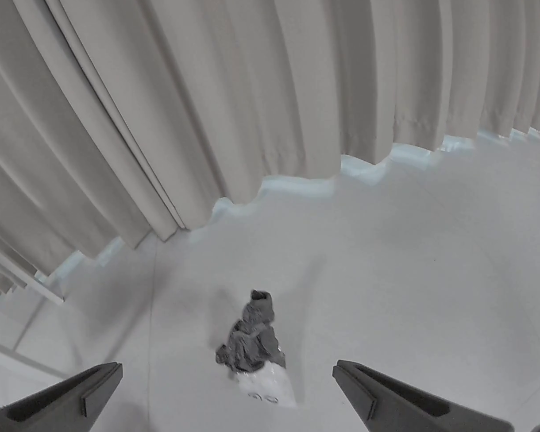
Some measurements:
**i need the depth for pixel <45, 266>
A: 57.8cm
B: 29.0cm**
A

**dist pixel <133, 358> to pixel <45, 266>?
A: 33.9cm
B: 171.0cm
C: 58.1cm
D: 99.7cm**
C

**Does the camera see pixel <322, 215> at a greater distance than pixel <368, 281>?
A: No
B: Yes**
B

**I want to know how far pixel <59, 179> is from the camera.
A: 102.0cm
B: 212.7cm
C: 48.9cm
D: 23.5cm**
C

